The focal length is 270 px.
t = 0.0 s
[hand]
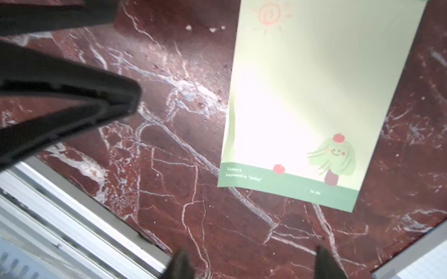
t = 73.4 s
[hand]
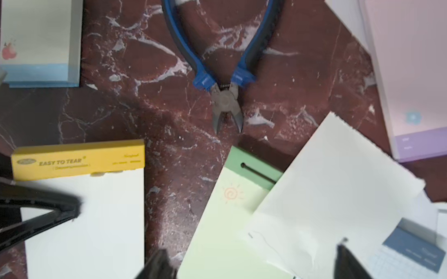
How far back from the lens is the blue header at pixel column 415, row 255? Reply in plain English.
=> I'd estimate 21 cm.
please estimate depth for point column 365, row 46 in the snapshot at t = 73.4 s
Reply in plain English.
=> Roughly 22 cm.
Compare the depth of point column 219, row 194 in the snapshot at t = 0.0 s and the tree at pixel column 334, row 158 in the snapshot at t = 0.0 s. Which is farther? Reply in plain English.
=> Point column 219, row 194 in the snapshot at t = 0.0 s is the more distant one.
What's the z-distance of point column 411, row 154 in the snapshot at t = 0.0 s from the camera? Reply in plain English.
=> 17 cm from the camera.
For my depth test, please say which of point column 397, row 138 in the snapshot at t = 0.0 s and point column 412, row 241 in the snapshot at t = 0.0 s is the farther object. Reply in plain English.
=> Point column 412, row 241 in the snapshot at t = 0.0 s is more distant.
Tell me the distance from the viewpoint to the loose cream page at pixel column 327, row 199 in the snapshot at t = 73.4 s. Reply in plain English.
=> It's 22 cm away.
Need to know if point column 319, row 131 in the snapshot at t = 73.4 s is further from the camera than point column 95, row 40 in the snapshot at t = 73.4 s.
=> No
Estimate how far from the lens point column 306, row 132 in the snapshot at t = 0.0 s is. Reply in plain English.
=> About 17 cm from the camera.
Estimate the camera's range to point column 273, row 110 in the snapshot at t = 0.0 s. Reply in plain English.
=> It's 17 cm away.
